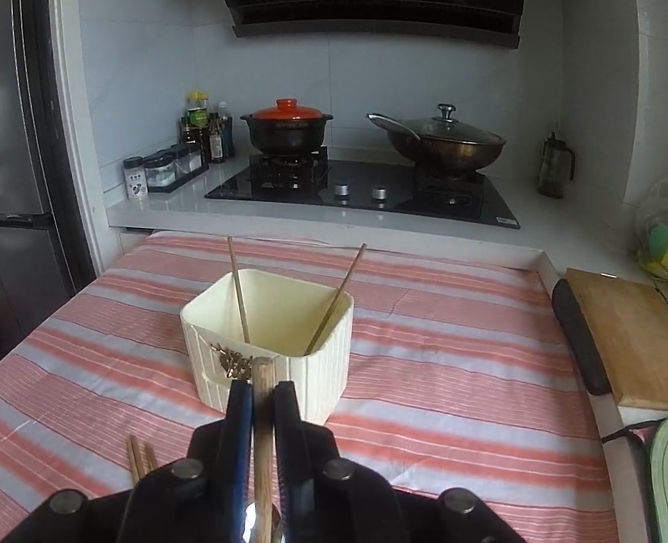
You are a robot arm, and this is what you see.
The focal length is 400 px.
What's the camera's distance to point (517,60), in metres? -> Around 1.041 metres.
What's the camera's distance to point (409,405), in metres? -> Around 0.449 metres.
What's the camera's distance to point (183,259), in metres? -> Around 0.752 metres.
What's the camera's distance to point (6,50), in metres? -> Around 0.634 metres.
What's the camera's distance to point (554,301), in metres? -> Around 0.623 metres.
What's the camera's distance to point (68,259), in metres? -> Around 0.908 metres.
